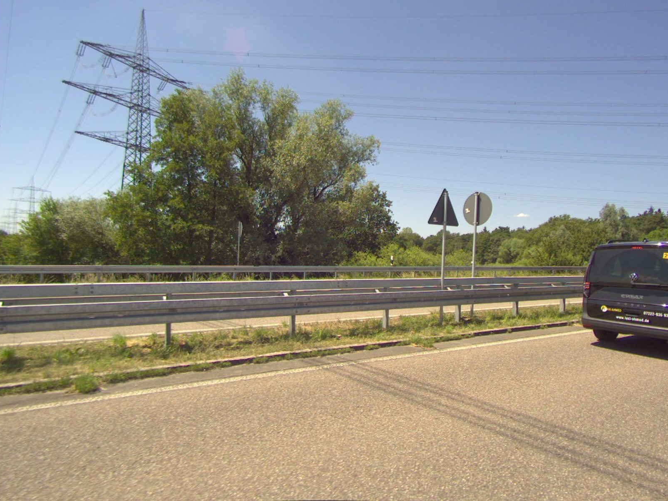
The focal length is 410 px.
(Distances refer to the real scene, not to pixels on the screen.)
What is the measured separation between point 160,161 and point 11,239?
47.0 ft

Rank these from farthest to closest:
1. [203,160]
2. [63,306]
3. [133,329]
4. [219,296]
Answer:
[203,160] → [133,329] → [219,296] → [63,306]

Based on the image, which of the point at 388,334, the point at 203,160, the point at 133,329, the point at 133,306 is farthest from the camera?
the point at 203,160

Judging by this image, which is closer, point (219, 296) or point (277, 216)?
point (219, 296)

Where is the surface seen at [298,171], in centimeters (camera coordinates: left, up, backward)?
(245, 525, -2854)

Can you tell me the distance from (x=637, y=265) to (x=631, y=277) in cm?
17

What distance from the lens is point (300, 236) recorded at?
3003 cm

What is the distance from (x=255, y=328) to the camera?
6.98 meters

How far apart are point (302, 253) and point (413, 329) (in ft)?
96.7

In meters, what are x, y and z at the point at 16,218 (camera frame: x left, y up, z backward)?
(23.10, 2.22, -29.49)

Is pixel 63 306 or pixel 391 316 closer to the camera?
pixel 63 306

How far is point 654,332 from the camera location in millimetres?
5209

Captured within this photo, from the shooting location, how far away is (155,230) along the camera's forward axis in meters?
26.6

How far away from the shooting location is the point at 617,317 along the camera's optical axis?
5373mm

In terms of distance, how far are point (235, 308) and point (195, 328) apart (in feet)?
6.01

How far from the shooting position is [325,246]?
34.3m

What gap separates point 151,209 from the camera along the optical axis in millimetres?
25342

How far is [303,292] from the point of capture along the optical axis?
7521 millimetres

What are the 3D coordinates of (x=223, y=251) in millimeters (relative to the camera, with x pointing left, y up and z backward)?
(8661, -69, -32070)

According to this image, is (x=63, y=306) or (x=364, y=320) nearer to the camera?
(x=63, y=306)

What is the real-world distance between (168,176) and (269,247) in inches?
339

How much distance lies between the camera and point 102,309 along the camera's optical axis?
5205mm

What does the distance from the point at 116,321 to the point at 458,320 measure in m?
6.58
